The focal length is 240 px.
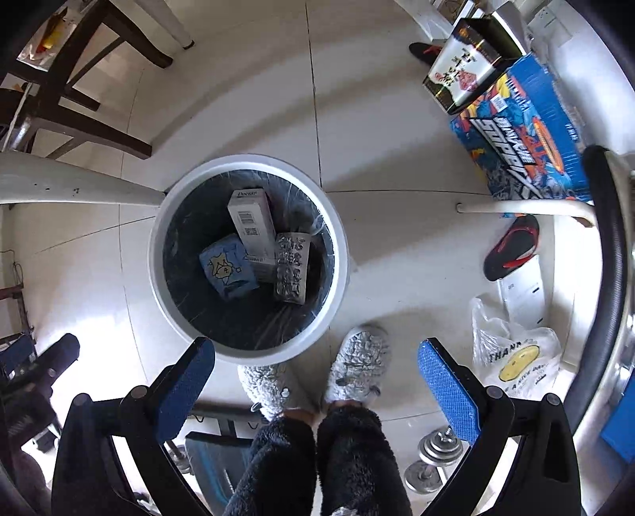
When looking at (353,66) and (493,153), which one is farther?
(353,66)

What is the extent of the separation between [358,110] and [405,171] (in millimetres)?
178

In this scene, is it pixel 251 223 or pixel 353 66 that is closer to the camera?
pixel 251 223

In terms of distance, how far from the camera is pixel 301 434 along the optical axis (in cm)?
41.6

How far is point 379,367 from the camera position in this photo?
0.475m

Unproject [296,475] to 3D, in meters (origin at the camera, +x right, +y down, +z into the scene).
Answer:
(-0.034, 0.361, 0.317)

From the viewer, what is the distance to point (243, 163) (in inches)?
9.65

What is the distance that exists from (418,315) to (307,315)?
0.328 metres

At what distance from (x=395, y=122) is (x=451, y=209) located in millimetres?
238

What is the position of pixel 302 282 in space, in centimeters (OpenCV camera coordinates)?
(-2.0, 1.8, 37.3)

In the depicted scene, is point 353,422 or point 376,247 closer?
point 353,422

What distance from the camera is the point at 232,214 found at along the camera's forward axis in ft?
1.027

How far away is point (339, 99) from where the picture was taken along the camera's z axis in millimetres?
469

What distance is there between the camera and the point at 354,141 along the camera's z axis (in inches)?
18.92

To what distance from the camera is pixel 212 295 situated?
355 mm

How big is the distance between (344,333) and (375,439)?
0.804 ft

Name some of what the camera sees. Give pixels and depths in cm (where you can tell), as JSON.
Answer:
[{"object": "crumpled plastic bag", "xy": [516, 357], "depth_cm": 41.2}, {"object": "black-and-gold carton", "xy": [460, 76]}, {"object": "silver blister sheet", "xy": [292, 268], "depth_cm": 37.9}, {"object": "red-and-black sandal", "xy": [512, 246], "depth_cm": 46.6}, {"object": "white table leg", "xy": [79, 187]}, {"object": "blue printed pack", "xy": [228, 266], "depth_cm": 36.1}]

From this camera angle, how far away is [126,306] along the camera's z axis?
1.824 ft
